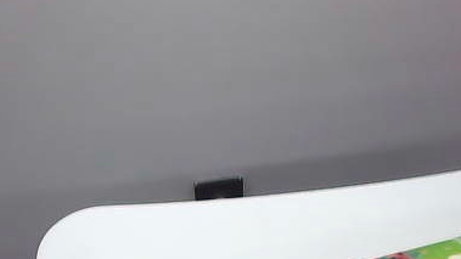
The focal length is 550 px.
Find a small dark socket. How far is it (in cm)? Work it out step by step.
Position in the image: (219, 189)
Opposite edges: (193, 190), (243, 187)
Size in pixels = √((243 − 193)² + (190 − 187)²) = 50 px
Real size ≈ 8.7 cm
Distance from the camera = focal length × real size ÷ size in pixels = 550 × 8.7 ÷ 50 = 95.7 cm
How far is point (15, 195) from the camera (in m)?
0.914
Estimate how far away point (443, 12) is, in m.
0.813
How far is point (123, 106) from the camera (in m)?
0.839
